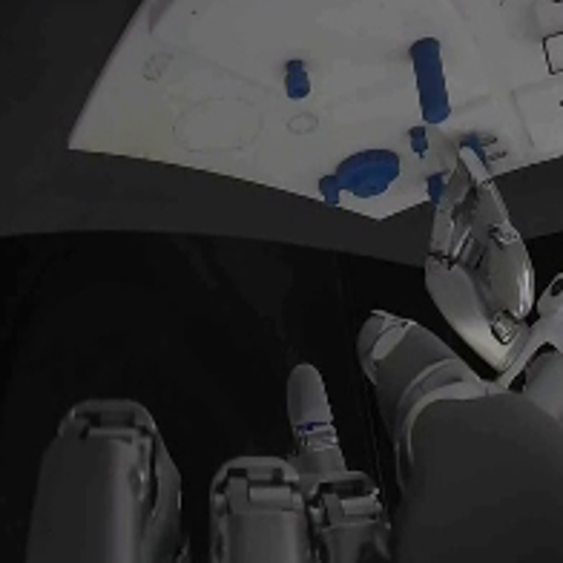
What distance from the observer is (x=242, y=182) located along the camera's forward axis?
0.38m

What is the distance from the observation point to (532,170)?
1.328 ft

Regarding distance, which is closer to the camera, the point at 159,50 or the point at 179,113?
the point at 159,50

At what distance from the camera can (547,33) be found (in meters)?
0.18

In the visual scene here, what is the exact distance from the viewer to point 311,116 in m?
0.29

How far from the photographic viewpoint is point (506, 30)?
0.20 metres

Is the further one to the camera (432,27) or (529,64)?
(529,64)

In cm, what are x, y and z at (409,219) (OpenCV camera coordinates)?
(18.0, -7.7, 55.0)

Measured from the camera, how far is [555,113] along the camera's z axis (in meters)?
0.27

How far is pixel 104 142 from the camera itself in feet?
0.88

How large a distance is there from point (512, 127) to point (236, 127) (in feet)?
0.75

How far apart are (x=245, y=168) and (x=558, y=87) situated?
25.6cm

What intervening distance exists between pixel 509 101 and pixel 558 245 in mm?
995

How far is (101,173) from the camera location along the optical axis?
0.31 meters

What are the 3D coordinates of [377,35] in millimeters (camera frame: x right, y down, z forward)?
(44, -109, 201)

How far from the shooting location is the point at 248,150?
1.066 feet

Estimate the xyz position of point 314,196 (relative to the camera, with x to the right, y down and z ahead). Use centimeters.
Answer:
(3.3, -7.4, 42.8)

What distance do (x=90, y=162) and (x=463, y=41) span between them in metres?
0.26

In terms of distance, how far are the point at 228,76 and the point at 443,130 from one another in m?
0.18

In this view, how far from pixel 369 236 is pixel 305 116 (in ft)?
1.10
